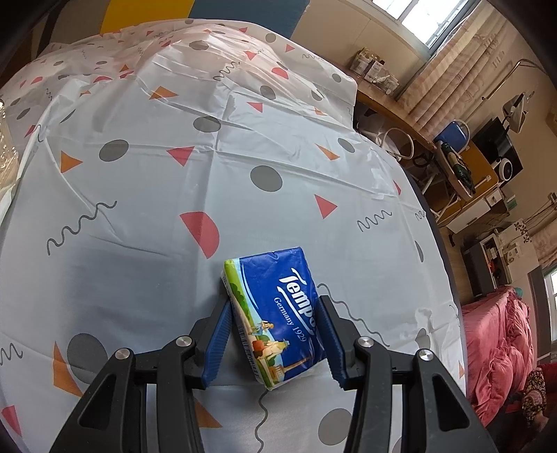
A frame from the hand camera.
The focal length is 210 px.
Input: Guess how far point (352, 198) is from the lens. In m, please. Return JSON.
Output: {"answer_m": 0.228}
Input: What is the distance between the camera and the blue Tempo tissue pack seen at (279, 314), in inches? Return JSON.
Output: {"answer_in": 4.3}
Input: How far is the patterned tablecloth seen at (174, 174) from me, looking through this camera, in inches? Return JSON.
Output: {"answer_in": 6.2}
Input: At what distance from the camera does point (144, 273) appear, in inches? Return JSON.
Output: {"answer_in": 4.6}
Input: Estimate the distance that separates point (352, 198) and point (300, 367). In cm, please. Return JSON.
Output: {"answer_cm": 18.9}
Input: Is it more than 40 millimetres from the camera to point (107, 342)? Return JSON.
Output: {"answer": true}
